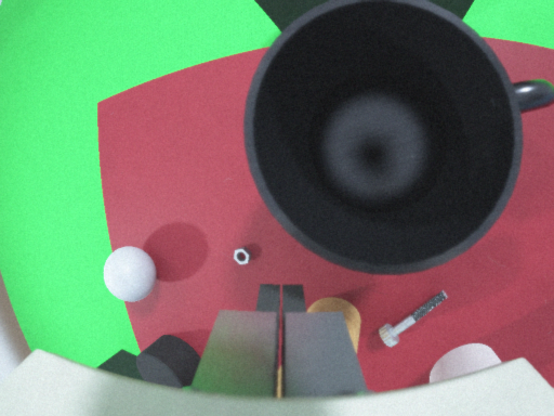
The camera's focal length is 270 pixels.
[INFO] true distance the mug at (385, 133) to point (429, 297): 3.8 in
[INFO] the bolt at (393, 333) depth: 5.5 in
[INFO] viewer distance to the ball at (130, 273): 6.6 in
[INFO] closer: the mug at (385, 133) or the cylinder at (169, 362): the mug
